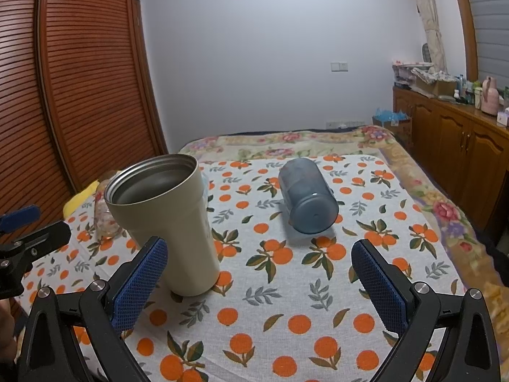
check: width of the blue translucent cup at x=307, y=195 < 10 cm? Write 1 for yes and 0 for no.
1

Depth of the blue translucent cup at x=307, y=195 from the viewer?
The camera is 26.1 cm from the blue translucent cup at x=307, y=195.

